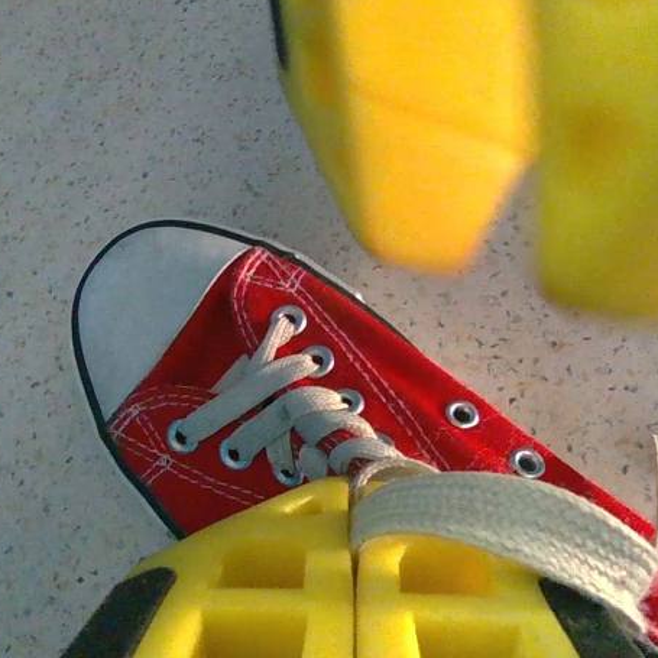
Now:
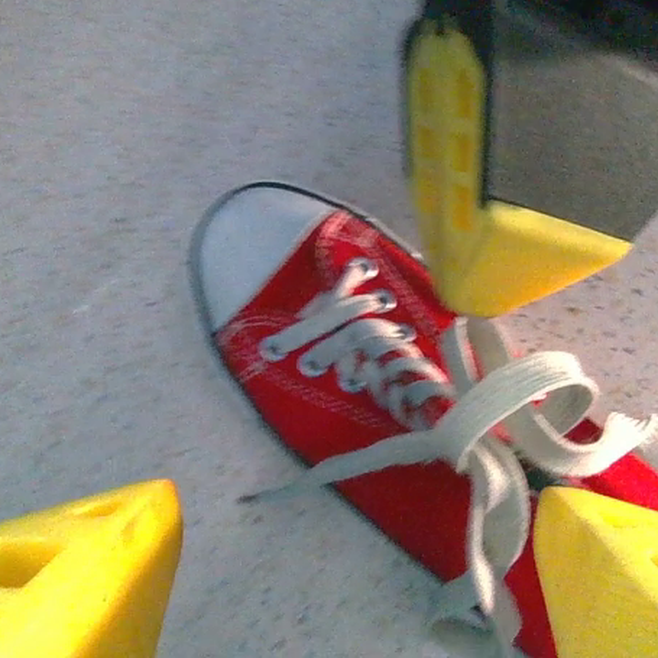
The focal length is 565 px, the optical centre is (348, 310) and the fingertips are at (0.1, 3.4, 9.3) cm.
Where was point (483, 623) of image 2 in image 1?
out of view
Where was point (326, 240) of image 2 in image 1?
[242, 287]
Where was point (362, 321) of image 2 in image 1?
[295, 391]
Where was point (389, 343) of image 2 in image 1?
[333, 419]
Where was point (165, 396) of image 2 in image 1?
[54, 506]
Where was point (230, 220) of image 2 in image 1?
[119, 271]
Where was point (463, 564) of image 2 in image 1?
out of view
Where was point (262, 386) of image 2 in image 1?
[171, 488]
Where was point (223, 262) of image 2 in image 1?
[112, 325]
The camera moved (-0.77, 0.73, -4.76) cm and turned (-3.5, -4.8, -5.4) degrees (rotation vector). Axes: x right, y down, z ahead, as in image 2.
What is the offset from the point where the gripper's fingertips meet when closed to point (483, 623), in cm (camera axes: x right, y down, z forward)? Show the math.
Same point in image 1: out of view, so can't triangulate
Estimated depth ≈ 17.3 cm
Right of the camera = (x - centre x) · depth / focal length = (483 - 348) · 17.3 / 565 = 4.1 cm
Down from the camera = (y - centre y) · depth / focal length = (623 - 310) · 17.3 / 565 = 9.6 cm
From the fingertips = (right, down, depth) - fingertips = (4.1, 9.6, 17.3) - (0.1, 3.4, 9.3) = (4.0, 6.2, 8.0) cm
Between the fingers? no
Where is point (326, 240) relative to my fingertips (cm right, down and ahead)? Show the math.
Same point in image 1: (242, 287)
Lens distortion: small
Corrected for the turn = (242, 287) rotated by (3.5, 4.8, 5.4) degrees = (294, 245)
Shift in x = 294 - 326 = -32 px
Pixels from centre = 294 - 348 = -54 px
Depth = (focal length · move right - pixels from centre · move ahead) / shift = (565 · (-0.77) - (-54) · (-4.76)) / (-32) = (-435.05 - 257.04) / (-32) = -692.09 / (-32) = 21.6 cm
Right of the camera = (x - centre x) · depth / focal length = (326 - 348) · 21.6 / 565 = -0.8 cm
Down from the camera = (y - centre y) · depth / focal length = (240 - 310) · 21.6 / 565 = -2.7 cm
From the fingertips = (right, down, depth) - fingertips = (-0.8, -2.7, 21.6) - (0.1, 3.4, 9.3) = (-0.9, -6.1, 12.3) cm
Between the fingers? no
